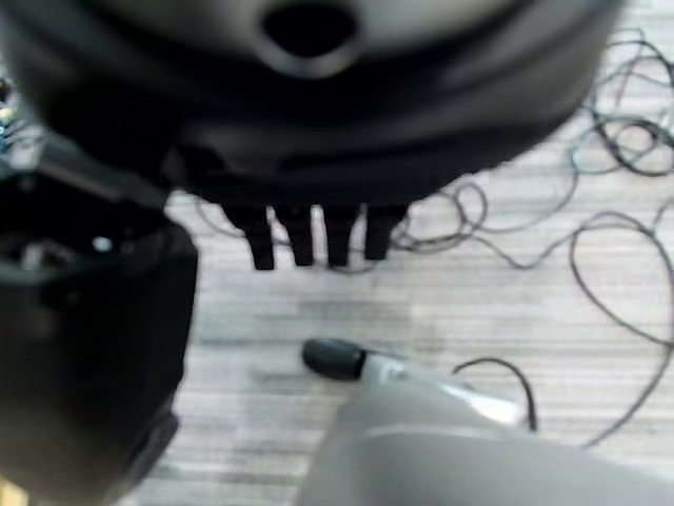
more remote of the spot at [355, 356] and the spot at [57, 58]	The spot at [355, 356].
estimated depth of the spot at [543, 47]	0.042 m.
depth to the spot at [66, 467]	0.089 m.
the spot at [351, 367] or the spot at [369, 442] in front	The spot at [369, 442].
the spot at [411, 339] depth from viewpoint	0.536 m.
